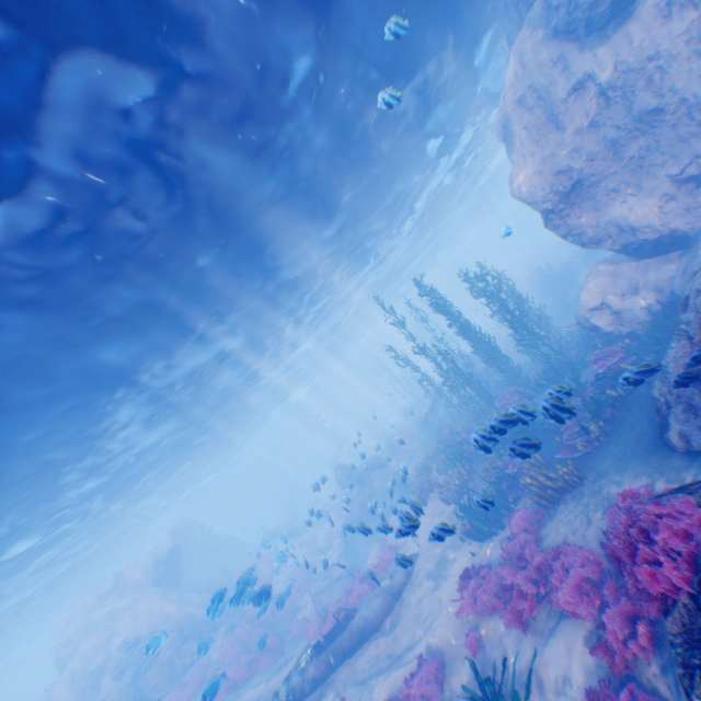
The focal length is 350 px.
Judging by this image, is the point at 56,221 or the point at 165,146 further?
the point at 165,146

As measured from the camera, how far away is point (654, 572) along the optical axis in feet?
13.1

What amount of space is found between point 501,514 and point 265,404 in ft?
105

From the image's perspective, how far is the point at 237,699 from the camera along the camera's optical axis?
1268 centimetres

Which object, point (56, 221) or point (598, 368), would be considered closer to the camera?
point (56, 221)

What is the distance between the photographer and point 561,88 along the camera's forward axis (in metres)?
11.0

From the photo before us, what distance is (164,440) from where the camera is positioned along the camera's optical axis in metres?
23.1

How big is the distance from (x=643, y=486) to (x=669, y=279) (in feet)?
21.7

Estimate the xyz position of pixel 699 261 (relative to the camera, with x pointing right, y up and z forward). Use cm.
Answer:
(697, 178, 700)

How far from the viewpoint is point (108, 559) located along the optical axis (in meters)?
40.0

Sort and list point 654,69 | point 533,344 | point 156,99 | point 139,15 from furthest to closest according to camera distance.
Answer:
point 533,344 → point 654,69 → point 156,99 → point 139,15

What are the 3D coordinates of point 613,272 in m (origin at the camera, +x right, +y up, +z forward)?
(8.58, 2.55, 11.41)

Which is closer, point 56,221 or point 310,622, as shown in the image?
point 56,221

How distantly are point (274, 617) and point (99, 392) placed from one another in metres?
15.8

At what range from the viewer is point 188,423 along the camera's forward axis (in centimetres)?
2403

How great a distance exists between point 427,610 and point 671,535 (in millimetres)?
8558

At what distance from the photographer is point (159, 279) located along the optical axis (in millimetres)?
10930

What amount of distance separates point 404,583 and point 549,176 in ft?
48.2

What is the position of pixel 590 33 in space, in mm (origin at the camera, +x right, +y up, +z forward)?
(6892, 9089, 10047)

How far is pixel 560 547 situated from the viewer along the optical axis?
7.10m

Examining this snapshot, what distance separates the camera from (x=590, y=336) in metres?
14.0

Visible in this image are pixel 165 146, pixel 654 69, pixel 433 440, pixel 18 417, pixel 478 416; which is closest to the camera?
pixel 165 146

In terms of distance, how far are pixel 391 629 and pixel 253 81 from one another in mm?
15706
